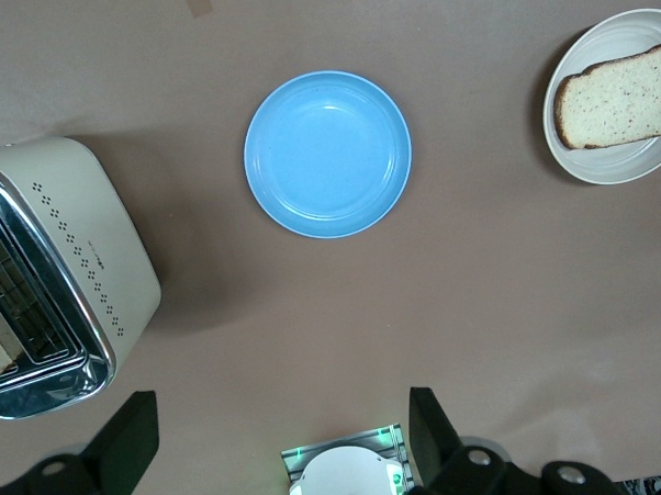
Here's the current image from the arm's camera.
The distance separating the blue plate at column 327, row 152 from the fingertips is 391 mm.
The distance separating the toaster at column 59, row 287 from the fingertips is 300 mm.
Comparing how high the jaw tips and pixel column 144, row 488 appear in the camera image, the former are higher.
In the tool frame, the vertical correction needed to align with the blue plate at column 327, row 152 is 133 mm up.
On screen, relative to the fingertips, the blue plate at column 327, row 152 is higher.
